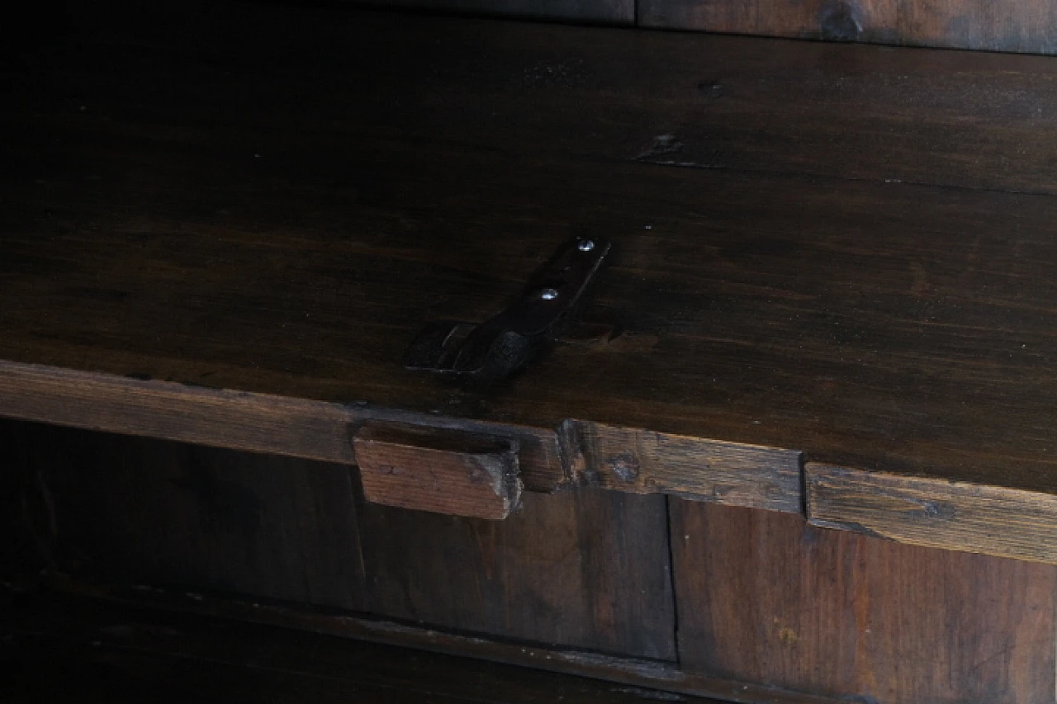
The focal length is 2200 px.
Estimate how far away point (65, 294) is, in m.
0.98
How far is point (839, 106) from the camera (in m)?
1.09
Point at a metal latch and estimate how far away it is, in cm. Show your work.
Pixel: (513, 323)
Endpoints: (418, 369), (608, 251)
Size in pixels = √((608 − 418)² + (369 − 251)²) = 224 px
True size ≈ 9.5 cm
Depth = focal length × true size ÷ size in pixels = 2200 × 9.5 ÷ 224 = 93.3 cm
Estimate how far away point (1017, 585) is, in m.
1.17
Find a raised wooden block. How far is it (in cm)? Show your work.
Pixel: (438, 470)
Endpoints: (355, 454), (520, 485)
Size in pixels = √((520 − 355)² + (485 − 454)²) = 168 px
True size ≈ 6.8 cm
Depth = focal length × true size ÷ size in pixels = 2200 × 6.8 ÷ 168 = 89.0 cm
